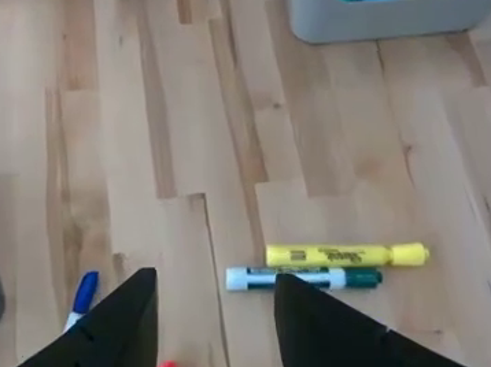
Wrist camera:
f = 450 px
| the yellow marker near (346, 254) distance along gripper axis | 0.221 meters |
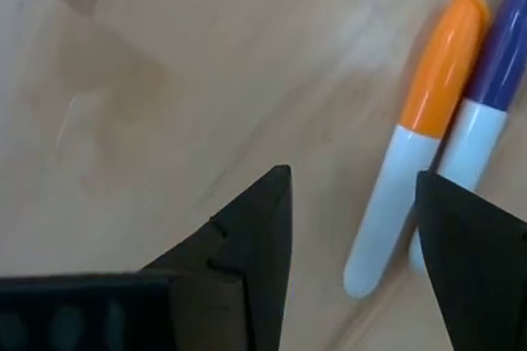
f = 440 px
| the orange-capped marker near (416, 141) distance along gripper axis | 0.006 meters |
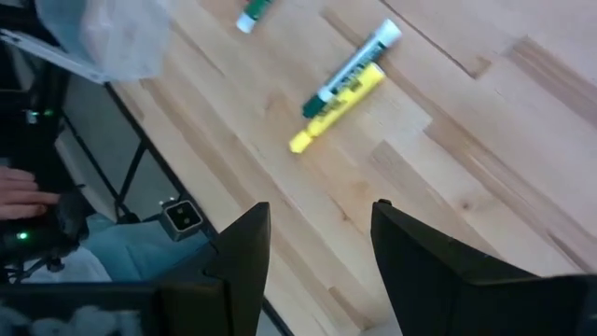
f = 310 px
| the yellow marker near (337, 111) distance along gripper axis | 0.206 meters |
